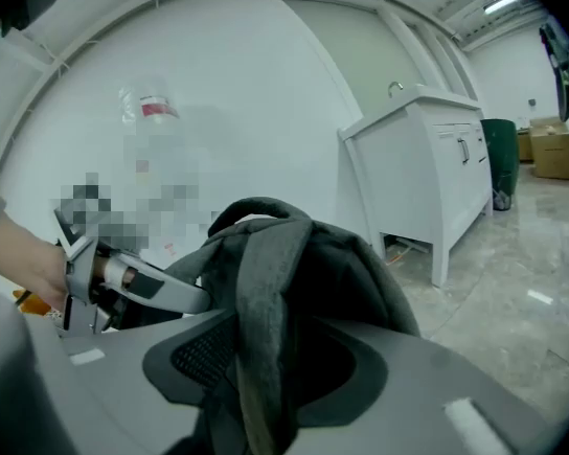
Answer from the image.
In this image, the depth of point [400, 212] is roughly 70.0cm.
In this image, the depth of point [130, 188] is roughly 39.0cm.
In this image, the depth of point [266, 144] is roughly 76.3cm.
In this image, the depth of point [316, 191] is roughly 85.7cm.
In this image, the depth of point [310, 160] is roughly 82.5cm.
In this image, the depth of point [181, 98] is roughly 62.8cm.
